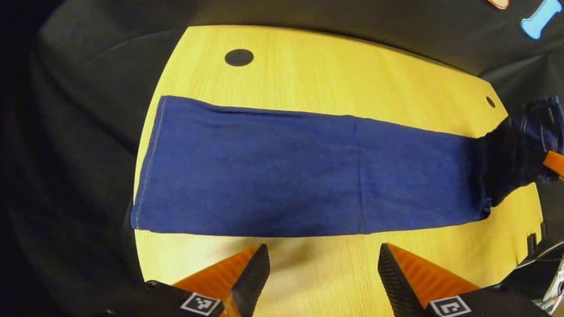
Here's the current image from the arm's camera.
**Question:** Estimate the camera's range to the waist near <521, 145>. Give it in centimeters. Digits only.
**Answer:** 22.3

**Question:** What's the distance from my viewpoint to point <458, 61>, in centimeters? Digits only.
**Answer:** 47.7

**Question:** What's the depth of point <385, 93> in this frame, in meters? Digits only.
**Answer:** 0.401

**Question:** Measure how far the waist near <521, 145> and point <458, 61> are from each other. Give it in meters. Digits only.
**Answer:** 0.435

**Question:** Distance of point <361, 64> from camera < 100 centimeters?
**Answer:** yes

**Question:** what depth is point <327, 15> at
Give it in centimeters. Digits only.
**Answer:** 38.8

